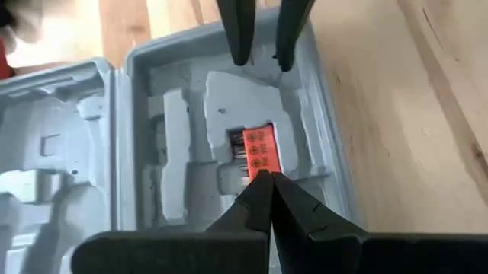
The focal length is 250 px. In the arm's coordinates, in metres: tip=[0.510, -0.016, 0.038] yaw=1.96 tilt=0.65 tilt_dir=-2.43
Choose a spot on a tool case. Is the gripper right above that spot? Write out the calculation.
Tool case: at (117, 163)
Going straight down, the gripper lands at: (279, 188)
Gap right in the image ≈ -0.094 m
Gap up in the image ≈ 0.015 m
Image right, in the arm's axes = (cos(yaw), sin(yaw)) = (cos(1.96), sin(1.96)) = (-0.379, 0.925)
Image up, in the arm's axes = (-sin(yaw), cos(yaw)) = (-0.925, -0.379)
Move = gap right × image right + gap up × image up = -0.094 × (-0.379, 0.925) + 0.015 × (-0.925, -0.379) = (0.022, -0.093) m
Goal = tip + move = (0.510, -0.016) + (0.022, -0.093) = (0.532, -0.109) m
Distance to move = √(0.022² + (-0.093)²) = 0.096 m
Lined up (within 0.02 m)? 0.096 ≥ 0.02, so no
